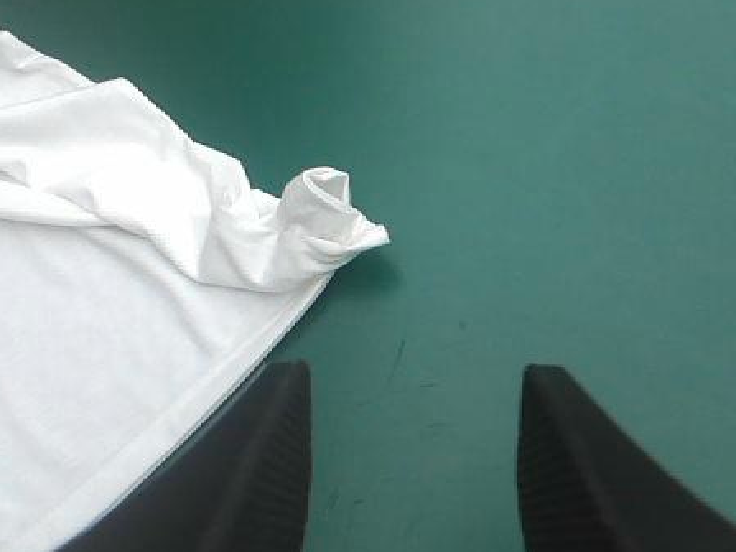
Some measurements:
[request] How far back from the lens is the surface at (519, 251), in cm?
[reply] 46.2
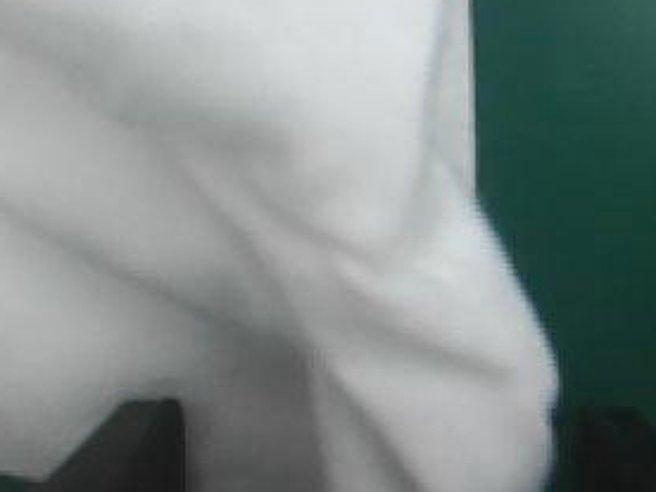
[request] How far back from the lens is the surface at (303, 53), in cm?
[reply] 9.1
